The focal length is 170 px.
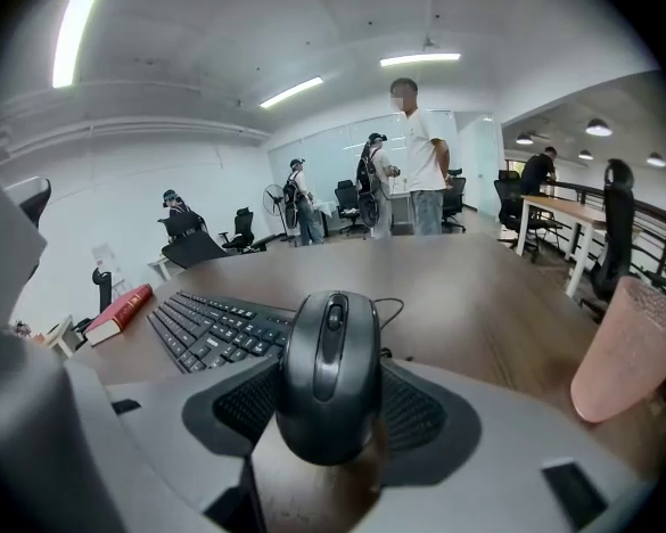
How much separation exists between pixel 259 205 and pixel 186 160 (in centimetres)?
198.9

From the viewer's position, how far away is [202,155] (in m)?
2.63

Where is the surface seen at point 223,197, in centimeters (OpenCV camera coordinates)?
(-231.5, -149.7, 318.0)

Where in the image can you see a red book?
(117,312)

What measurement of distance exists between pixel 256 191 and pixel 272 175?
70.3 centimetres

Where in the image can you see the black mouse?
[329,366]

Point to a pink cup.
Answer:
(625,349)

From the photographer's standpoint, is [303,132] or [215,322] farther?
[303,132]

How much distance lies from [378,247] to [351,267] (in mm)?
110

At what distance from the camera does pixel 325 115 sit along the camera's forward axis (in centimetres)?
318.7

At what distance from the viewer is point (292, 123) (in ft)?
11.40

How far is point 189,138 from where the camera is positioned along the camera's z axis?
2.31 m

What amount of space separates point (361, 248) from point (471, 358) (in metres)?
0.34

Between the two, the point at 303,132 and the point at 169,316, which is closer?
the point at 169,316

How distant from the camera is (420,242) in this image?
397mm

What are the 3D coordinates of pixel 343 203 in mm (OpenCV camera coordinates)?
(229, -1392, 3683)

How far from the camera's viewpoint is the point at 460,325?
167 millimetres

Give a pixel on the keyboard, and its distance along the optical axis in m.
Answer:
(215, 324), 0.218 m

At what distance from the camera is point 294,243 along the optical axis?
4037mm

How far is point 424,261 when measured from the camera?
0.31 m

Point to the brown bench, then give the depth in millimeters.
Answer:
[473,297], 197 millimeters

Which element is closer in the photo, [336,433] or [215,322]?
[336,433]
